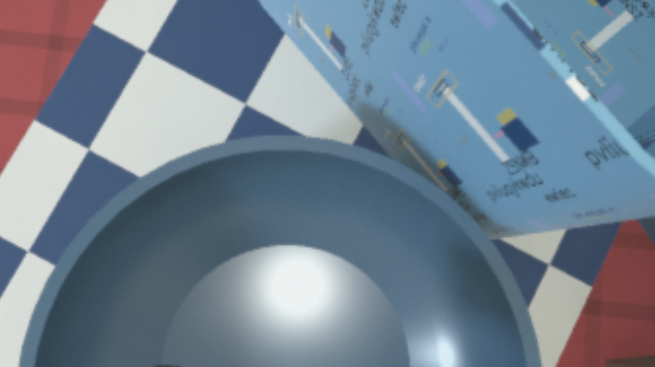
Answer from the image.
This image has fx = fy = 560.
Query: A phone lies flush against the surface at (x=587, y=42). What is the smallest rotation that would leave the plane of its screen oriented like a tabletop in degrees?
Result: 0
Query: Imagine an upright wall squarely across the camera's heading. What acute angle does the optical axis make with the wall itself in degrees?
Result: 9
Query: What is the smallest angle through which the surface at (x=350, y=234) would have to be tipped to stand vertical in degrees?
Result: 55
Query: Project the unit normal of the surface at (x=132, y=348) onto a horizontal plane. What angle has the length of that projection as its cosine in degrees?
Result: 55
